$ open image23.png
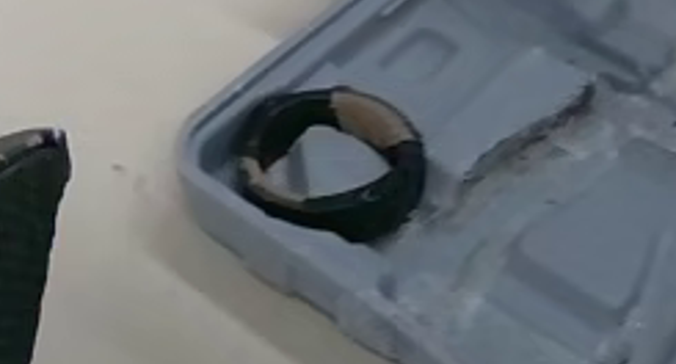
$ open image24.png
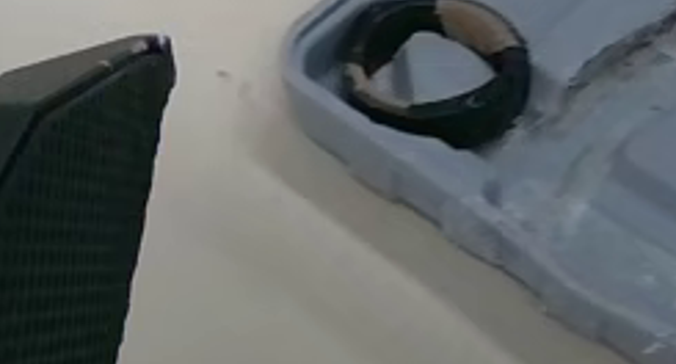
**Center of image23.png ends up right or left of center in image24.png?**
Right

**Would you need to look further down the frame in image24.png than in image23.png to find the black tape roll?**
No

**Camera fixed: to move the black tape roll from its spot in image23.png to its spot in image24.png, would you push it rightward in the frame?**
Yes

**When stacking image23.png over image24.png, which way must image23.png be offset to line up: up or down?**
Up

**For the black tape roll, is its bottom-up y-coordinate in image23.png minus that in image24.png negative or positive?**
Negative

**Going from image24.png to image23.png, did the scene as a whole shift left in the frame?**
Yes

